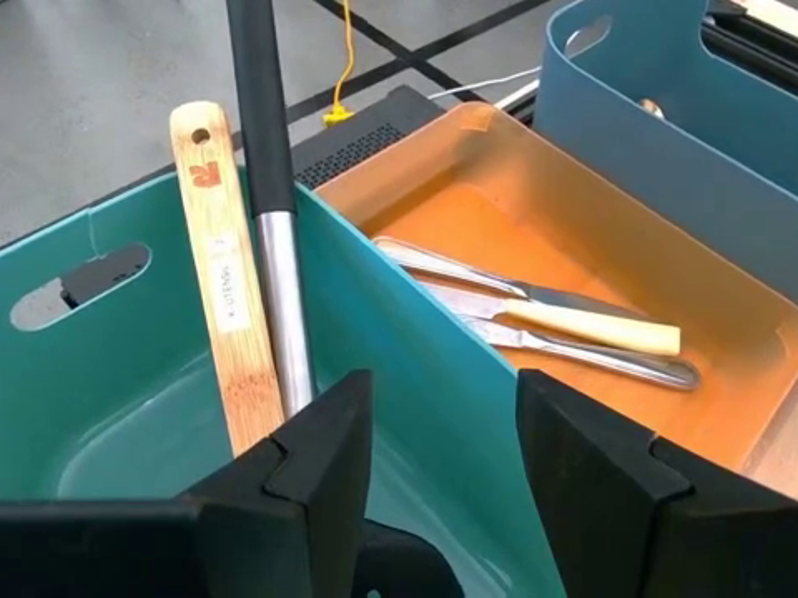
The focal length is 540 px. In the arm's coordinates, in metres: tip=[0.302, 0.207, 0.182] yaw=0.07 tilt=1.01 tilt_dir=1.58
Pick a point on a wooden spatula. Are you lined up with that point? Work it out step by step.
Wooden spatula: at (220, 283)
Going straight down, the gripper lands at: (400, 544)
Offset right in the picture ~ -0.073 m
Offset up in the picture ~ 0.081 m
Picture right, in the arm's axes = (cos(yaw), sin(yaw)) = (cos(0.07), sin(0.07)) = (0.998, 0.070)
Picture up, in the arm's axes = (-sin(yaw), cos(yaw)) = (-0.070, 0.998)
Move = offset right * picture right + offset up * picture up = -0.073 * (0.998, 0.070) + 0.081 * (-0.070, 0.998) = (-0.079, 0.076) m
New position = tip + move = (0.302, 0.207) + (-0.079, 0.076) = (0.223, 0.283) m
Distance to move = sqrt((-0.079)**2 + 0.076**2) = 0.110 m
Lined up (within 0.02 m)? 0.110 >= 0.02, so no
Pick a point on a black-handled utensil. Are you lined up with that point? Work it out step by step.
Black-handled utensil: at (270, 215)
Going straight down, the gripper lands at: (400, 544)
Offset right in the picture ~ -0.058 m
Offset up in the picture ~ 0.113 m
Picture right, in the arm's axes = (cos(yaw), sin(yaw)) = (cos(0.07), sin(0.07)) = (0.998, 0.070)
Picture up, in the arm's axes = (-sin(yaw), cos(yaw)) = (-0.070, 0.998)
Move = offset right * picture right + offset up * picture up = -0.058 * (0.998, 0.070) + 0.113 * (-0.070, 0.998) = (-0.066, 0.109) m
New position = tip + move = (0.302, 0.207) + (-0.066, 0.109) = (0.236, 0.316) m
Distance to move = sqrt((-0.066)**2 + 0.109**2) = 0.127 m
Lined up (within 0.02 m)? 0.127 >= 0.02, so no
